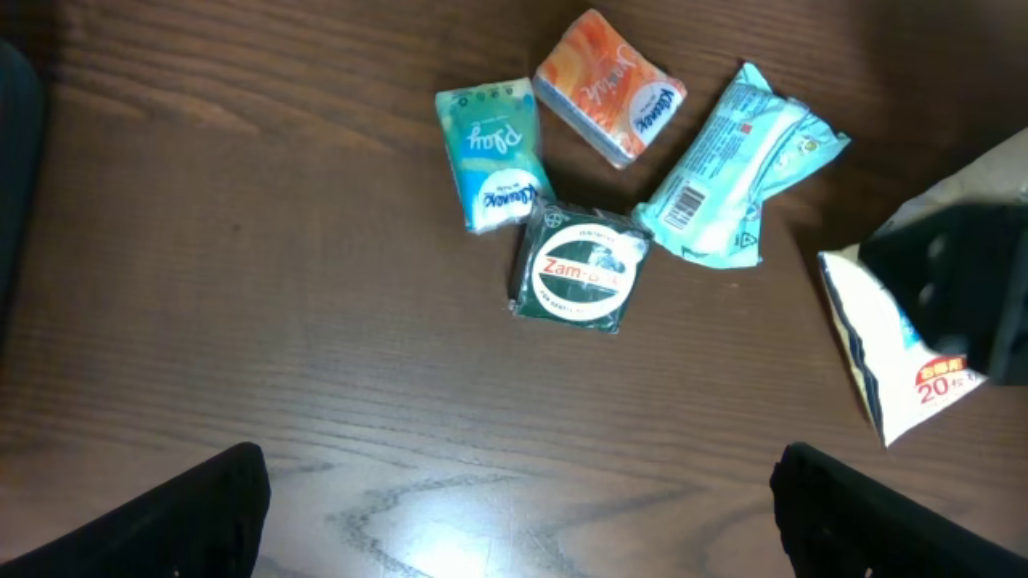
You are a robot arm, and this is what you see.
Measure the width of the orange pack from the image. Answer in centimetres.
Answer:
7.2
